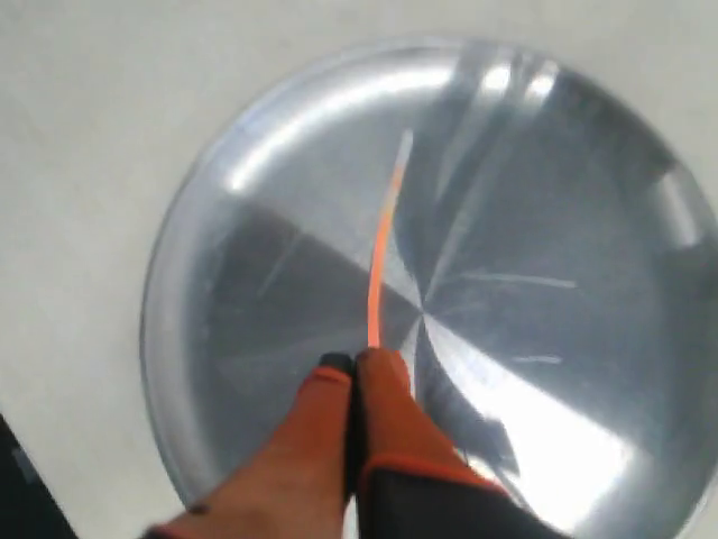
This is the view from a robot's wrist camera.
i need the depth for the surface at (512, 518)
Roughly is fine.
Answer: About 6 cm.
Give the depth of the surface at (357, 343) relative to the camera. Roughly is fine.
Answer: About 26 cm.
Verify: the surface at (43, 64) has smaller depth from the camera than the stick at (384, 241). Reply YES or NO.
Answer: NO.
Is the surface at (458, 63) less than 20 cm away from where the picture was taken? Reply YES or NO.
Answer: NO.
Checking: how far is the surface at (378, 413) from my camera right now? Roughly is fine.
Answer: About 9 cm.
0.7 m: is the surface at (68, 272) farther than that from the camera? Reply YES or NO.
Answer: NO.
